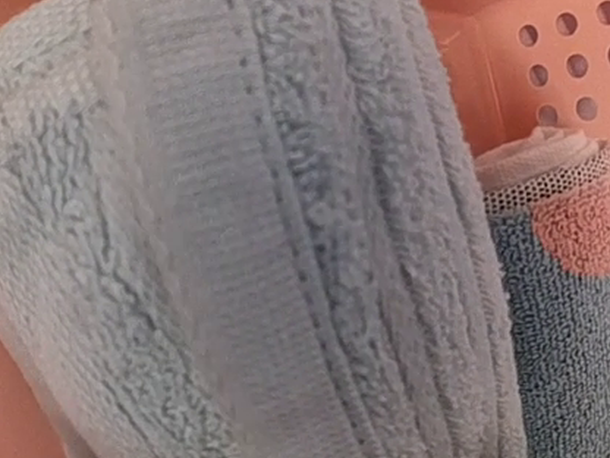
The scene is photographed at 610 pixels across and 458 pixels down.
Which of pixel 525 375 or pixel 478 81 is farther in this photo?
pixel 478 81

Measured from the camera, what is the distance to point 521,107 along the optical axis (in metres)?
0.173

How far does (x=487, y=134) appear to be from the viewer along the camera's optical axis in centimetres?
17.4

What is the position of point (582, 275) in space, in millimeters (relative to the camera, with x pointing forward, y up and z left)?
(104, -10, -65)

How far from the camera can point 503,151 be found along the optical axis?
0.121m

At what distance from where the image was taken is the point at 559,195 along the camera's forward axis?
4.08 inches

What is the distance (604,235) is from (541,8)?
0.315 feet

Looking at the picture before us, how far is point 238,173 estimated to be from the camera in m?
0.056

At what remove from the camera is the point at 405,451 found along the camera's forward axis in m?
0.065

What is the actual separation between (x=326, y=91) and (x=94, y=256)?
34 millimetres

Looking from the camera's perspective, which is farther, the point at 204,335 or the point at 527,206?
the point at 527,206

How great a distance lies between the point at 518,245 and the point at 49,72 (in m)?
0.097

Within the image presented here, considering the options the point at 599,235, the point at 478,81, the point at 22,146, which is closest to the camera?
the point at 22,146

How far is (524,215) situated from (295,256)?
68mm

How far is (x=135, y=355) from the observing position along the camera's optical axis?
5.8cm

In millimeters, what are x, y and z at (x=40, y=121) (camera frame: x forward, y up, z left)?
(54, 13, 32)

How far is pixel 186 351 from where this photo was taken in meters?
0.058

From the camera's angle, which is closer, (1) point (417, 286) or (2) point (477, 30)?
(1) point (417, 286)

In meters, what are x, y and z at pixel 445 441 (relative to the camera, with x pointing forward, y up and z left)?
(0.069, -0.032, -0.021)

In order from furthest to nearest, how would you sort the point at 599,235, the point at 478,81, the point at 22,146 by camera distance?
the point at 478,81, the point at 599,235, the point at 22,146

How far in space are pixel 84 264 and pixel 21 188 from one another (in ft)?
0.042

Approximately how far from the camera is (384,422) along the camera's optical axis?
0.208 ft
